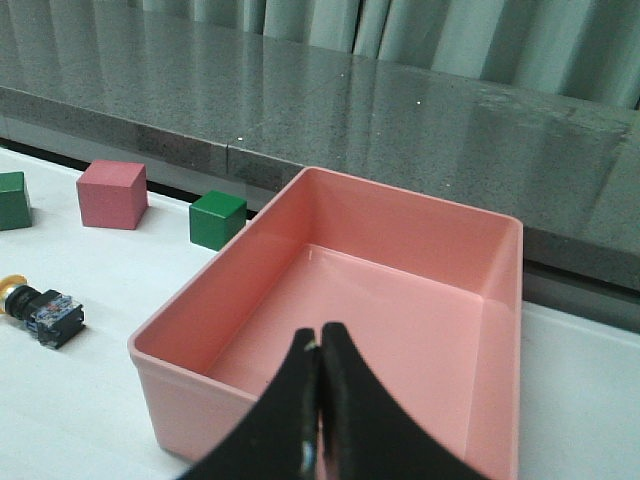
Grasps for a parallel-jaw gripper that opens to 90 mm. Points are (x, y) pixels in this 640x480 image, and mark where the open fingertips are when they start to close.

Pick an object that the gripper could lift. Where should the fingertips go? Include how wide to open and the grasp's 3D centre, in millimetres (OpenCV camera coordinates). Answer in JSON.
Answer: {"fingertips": [[76, 205], [151, 187]], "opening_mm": 90, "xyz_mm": [-241, -39, 594]}

